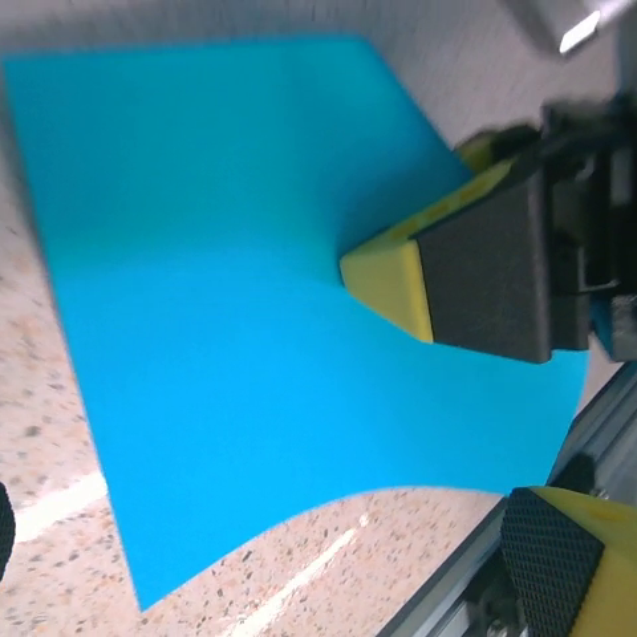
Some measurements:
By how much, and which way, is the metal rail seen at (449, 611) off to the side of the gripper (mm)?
124 millimetres to the right, more or less.
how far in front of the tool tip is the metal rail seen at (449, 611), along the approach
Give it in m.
The metal rail seen at (449, 611): 0.142 metres.
